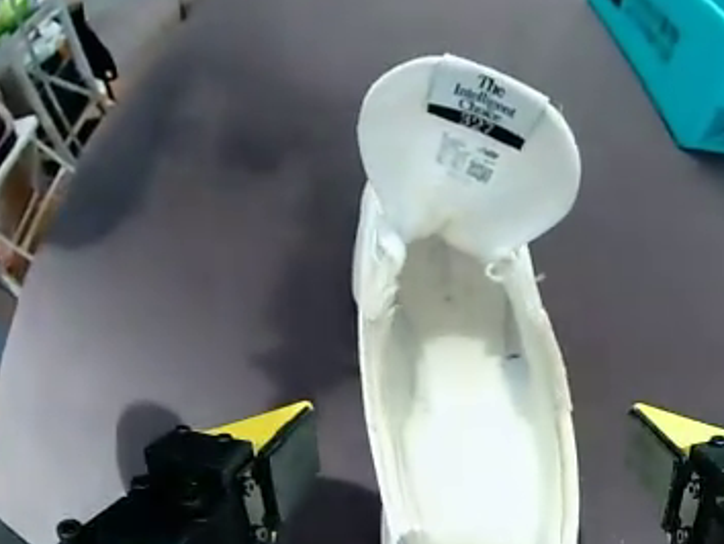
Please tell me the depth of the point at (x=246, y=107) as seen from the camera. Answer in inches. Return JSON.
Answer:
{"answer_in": 16.2}
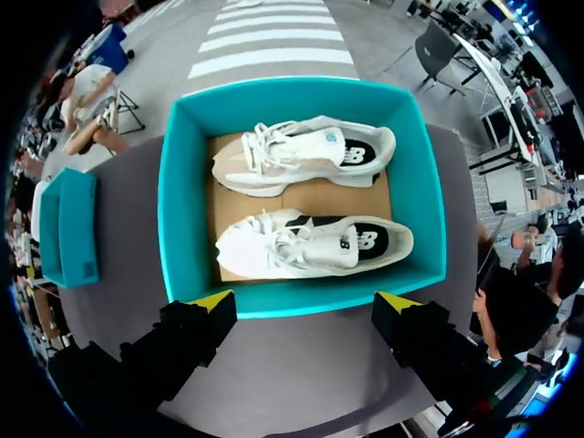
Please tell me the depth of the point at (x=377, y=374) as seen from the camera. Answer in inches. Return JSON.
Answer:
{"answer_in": 13.3}
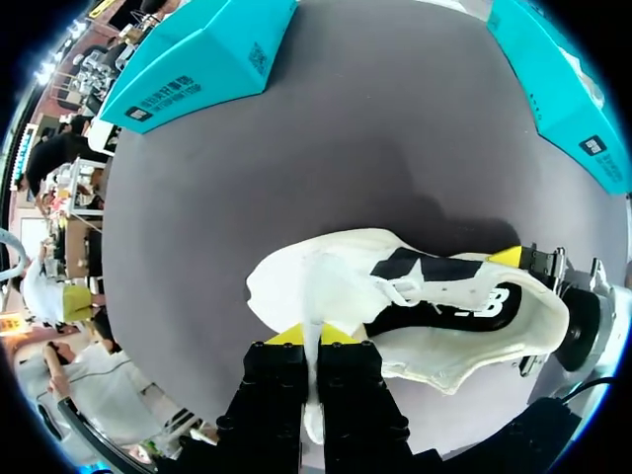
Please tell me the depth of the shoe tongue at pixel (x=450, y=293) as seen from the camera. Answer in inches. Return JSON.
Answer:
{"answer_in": 4.6}
